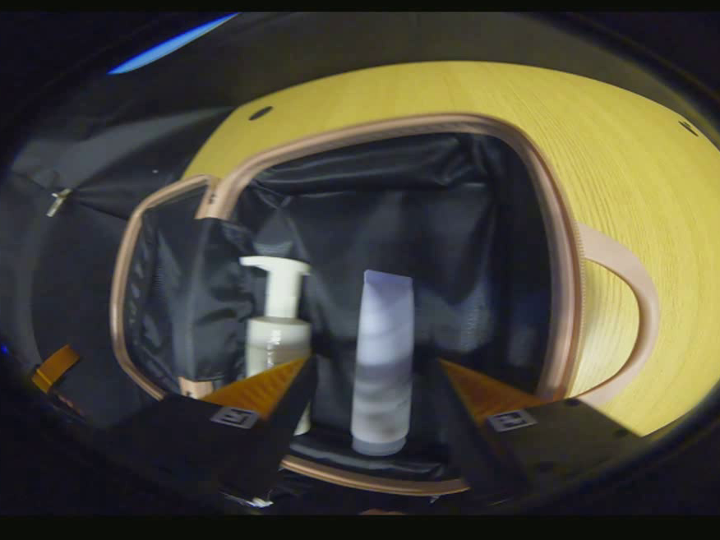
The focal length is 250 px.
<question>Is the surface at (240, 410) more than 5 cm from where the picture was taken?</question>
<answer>yes</answer>
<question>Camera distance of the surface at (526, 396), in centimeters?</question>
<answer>8</answer>
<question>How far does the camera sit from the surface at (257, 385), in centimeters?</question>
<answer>10</answer>
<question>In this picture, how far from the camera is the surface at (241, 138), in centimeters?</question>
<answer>41</answer>
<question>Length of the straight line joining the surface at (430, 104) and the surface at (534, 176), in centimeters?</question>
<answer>24</answer>
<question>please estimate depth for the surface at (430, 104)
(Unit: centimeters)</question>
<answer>25</answer>
